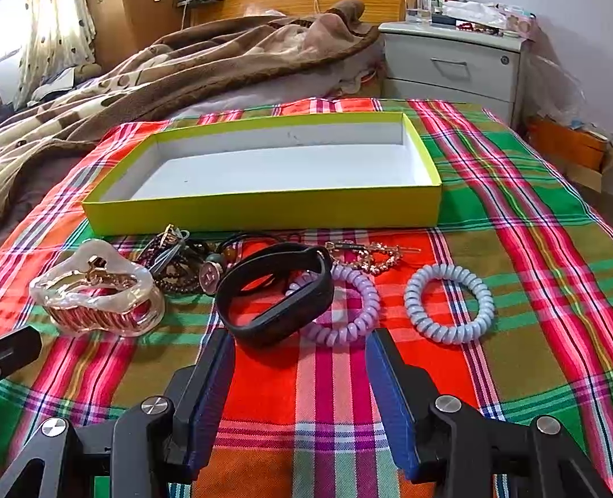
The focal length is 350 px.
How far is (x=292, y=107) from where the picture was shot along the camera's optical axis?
1.454 feet

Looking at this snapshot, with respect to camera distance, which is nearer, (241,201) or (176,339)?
(176,339)

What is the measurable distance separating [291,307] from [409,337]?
0.063 meters

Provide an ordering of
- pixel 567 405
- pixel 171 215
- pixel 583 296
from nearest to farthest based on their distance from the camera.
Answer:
pixel 567 405
pixel 583 296
pixel 171 215

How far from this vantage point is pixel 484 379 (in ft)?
0.477

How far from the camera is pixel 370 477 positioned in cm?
11.7

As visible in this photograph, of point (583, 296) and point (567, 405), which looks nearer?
point (567, 405)

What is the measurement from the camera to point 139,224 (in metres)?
0.250

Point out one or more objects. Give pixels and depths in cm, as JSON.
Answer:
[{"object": "plaid cloth", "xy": [556, 266], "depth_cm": 19.5}, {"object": "shallow yellow box", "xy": [266, 212], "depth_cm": 23.5}]

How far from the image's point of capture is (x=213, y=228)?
9.75 inches

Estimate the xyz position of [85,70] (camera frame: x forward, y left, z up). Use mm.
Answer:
(1842, 1522, 1241)

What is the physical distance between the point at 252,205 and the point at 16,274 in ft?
0.734

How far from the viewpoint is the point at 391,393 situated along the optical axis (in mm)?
85

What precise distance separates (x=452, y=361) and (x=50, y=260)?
0.297 metres

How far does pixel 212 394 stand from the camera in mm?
85

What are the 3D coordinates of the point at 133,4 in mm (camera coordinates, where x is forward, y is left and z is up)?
(1476, 989, 1416)

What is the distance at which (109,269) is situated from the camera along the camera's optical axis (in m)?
0.186

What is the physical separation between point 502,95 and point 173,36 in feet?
4.352
